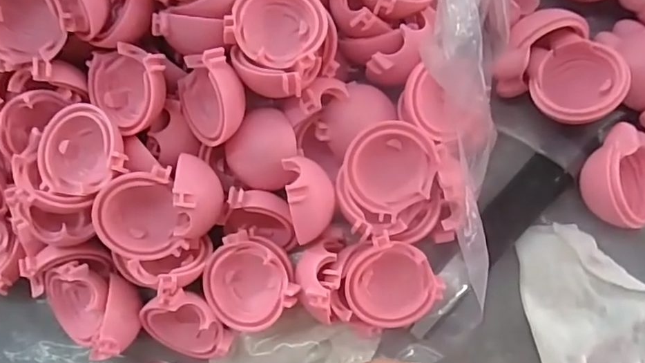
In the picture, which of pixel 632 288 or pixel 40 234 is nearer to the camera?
pixel 40 234

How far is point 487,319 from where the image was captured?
19.0 centimetres

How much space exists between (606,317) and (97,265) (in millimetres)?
176

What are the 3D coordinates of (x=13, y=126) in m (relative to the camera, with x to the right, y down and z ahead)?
(-0.106, -0.019, 0.172)

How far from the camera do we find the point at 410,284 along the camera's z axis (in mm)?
178

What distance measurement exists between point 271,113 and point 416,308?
82 millimetres

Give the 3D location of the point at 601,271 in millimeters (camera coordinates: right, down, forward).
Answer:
(96, 31, 184)

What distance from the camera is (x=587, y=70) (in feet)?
0.624

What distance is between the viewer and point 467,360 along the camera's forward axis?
0.615ft

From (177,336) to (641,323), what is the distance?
0.162 metres

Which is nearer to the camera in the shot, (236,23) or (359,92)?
(236,23)

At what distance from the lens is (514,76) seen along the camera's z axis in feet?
0.618

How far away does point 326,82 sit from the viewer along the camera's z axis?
0.581 feet

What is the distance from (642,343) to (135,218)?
0.178 meters

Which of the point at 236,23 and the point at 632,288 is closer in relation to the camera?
the point at 236,23

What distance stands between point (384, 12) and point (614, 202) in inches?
3.84

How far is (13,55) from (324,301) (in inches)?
5.05

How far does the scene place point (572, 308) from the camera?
7.18 inches

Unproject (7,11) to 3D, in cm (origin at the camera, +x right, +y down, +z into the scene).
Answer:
(-10.2, -5.5, 16.3)

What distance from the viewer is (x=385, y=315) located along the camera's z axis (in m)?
0.174

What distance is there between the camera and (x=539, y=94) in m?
0.186
